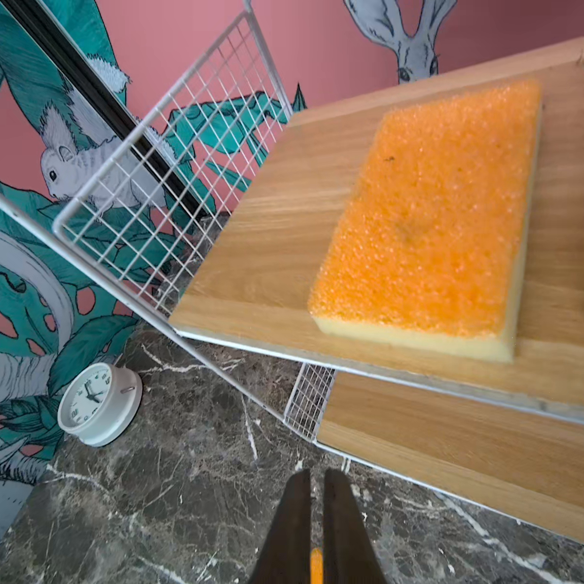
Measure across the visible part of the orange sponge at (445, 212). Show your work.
Real span ≈ 6.8 cm
Edges: (347, 202), (527, 222)
Apparent span = √((527 − 347)² + (222 − 202)²) = 181 px
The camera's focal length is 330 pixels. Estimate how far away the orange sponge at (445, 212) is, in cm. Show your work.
Distance from the camera = focal length × real span ÷ apparent span = 330 × 6.8 ÷ 181 = 12.4 cm
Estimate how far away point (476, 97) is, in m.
0.147
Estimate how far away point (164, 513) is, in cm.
40.3
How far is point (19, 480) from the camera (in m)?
0.543
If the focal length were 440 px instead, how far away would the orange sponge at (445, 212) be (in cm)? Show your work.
Distance from the camera = focal length × real span ÷ apparent span = 440 × 6.8 ÷ 181 = 16.5 cm
